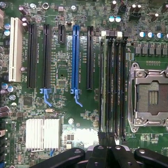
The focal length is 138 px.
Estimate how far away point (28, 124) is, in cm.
18.9
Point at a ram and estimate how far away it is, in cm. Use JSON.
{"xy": [103, 84], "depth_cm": 20.4}
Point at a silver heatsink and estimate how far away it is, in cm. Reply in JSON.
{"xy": [42, 134], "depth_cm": 19.1}
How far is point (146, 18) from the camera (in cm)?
21.2
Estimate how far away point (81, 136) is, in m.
0.202
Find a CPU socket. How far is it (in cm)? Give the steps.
Position in the image: (152, 95)
Endpoints: (154, 70), (154, 126)
Apparent size = 126 − 70 = 56 px
Real size ≈ 8.4 cm
Depth = focal length × real size ÷ apparent size = 138 × 8.4 ÷ 56 = 20.7 cm
